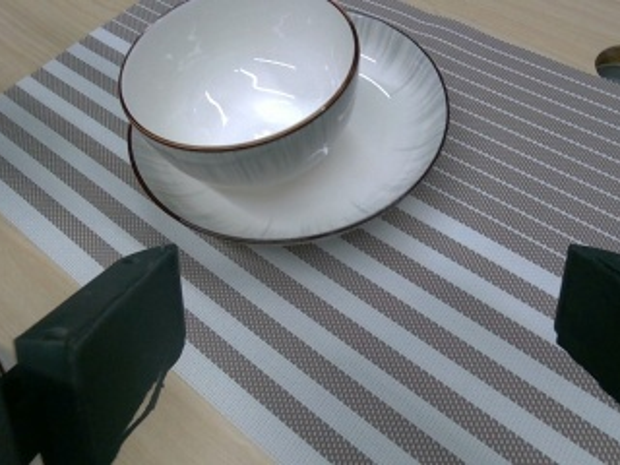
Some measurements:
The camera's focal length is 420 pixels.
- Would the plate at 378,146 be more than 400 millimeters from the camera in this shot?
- No
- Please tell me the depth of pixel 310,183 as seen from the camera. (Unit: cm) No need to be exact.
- ~24 centimeters
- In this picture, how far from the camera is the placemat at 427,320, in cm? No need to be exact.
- ~20 centimeters
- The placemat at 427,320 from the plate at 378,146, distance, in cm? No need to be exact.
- ~11 centimeters
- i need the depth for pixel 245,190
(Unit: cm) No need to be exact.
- ~24 centimeters
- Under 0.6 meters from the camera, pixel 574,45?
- Yes
